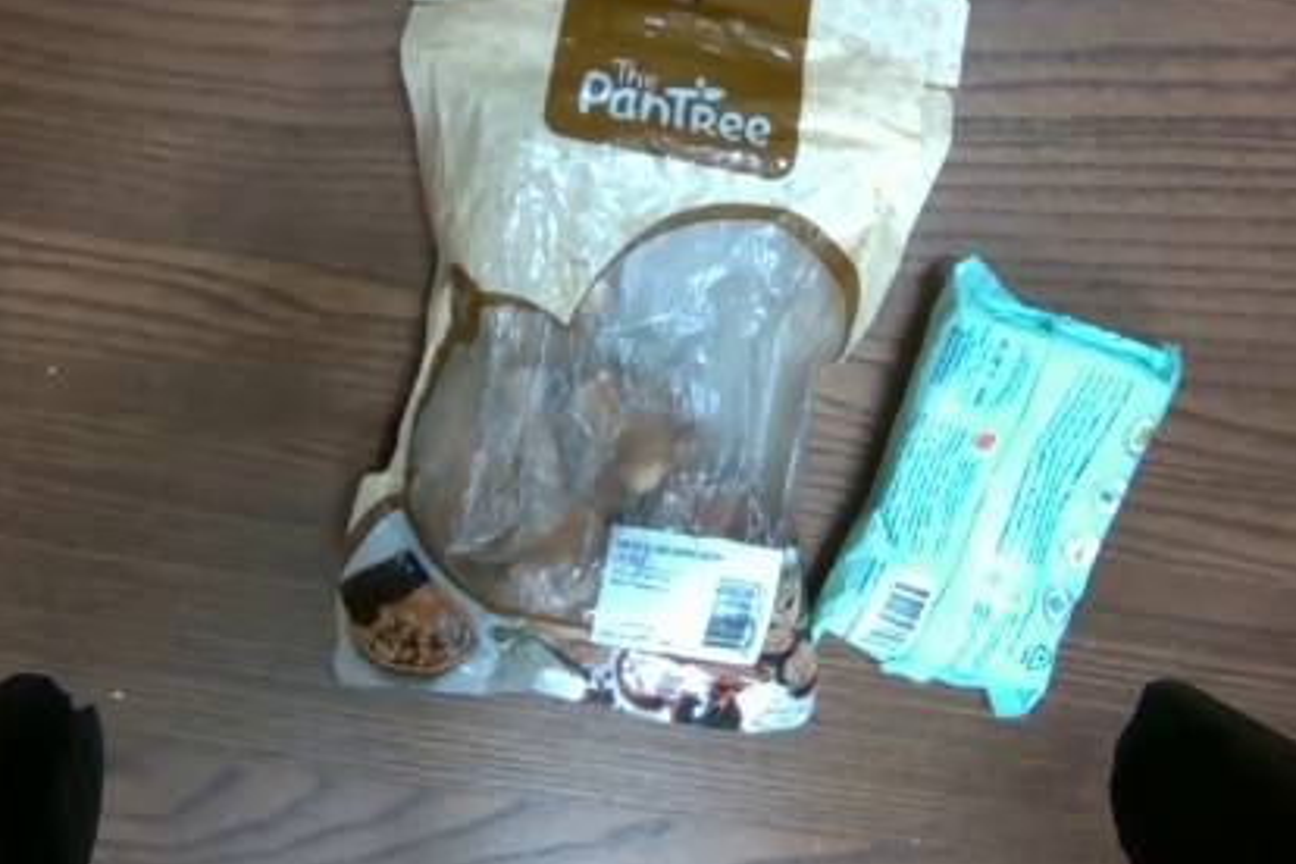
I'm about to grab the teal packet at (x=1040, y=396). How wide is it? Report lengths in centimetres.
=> Probably around 7.1 centimetres.
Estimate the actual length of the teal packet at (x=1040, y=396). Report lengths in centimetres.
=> About 11.7 centimetres, I think.
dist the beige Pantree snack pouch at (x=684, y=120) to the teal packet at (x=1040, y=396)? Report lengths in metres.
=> It comes to 0.130 metres.
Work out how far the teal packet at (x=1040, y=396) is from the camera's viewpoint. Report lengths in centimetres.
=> Depth: 29.2 centimetres.
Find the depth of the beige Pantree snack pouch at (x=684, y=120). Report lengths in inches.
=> Close to 11.0 inches.
